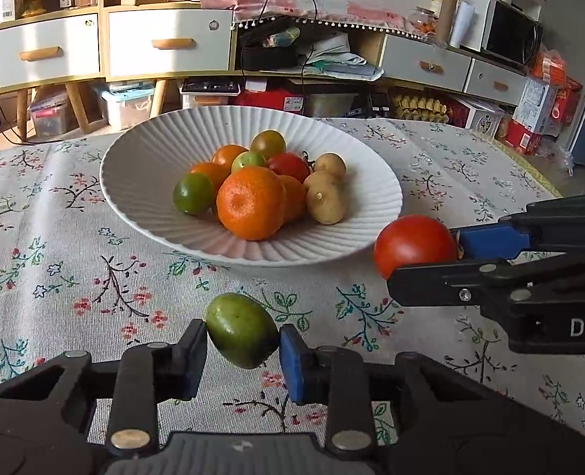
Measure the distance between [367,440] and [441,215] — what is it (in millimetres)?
291

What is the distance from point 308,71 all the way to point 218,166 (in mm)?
996

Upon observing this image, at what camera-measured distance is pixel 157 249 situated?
0.732 feet

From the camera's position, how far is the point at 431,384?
3.36 inches

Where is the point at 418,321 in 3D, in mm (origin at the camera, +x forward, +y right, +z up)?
(215, 77, -50)

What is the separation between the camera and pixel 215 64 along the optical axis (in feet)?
3.34

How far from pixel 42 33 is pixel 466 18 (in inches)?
58.93

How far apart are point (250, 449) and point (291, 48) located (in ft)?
3.88

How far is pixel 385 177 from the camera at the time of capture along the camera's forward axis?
27.0cm

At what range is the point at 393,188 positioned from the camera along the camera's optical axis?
0.26 metres

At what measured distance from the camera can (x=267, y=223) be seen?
0.20 meters

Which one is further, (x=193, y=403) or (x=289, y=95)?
(x=289, y=95)

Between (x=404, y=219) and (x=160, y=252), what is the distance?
0.14 meters

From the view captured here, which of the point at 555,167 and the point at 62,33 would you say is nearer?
the point at 62,33

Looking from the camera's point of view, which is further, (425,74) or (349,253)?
(425,74)

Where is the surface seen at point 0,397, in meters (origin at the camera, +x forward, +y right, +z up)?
(0.055, -0.060, -0.034)

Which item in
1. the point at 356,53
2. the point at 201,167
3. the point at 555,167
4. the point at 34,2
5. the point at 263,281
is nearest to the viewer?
the point at 263,281

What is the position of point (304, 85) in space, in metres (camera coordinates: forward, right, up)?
(1.168, 0.048, 0.501)

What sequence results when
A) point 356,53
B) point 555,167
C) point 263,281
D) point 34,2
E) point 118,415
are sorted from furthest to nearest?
1. point 555,167
2. point 356,53
3. point 34,2
4. point 263,281
5. point 118,415

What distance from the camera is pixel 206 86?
3.507 feet

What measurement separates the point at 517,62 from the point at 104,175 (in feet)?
6.01

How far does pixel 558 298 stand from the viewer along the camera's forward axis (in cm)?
8.7

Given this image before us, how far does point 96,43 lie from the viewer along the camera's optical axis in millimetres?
832
